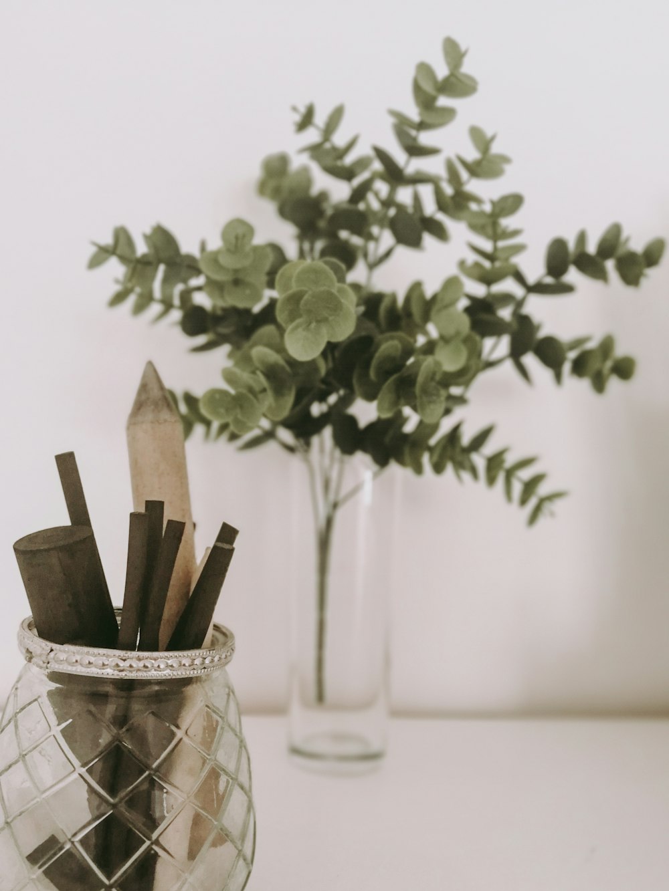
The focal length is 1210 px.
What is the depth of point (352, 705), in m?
0.614
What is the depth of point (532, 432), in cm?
69.7
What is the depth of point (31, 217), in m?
0.656
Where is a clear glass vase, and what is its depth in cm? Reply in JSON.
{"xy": [340, 607], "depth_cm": 61.5}
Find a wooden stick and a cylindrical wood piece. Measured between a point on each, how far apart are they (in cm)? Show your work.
Wooden stick: pixel (162, 479), depth ~ 42.3 cm
Cylindrical wood piece: pixel (66, 586), depth ~ 39.3 cm
Gap in the image plane ~ 4.3 cm
Depth gap = 42.3 - 39.3 = 3.0 cm
Straight-line distance = sqrt(gap in the image plane**2 + depth gap**2) = sqrt(4.3**2 + 3.0**2) = 5.2 cm
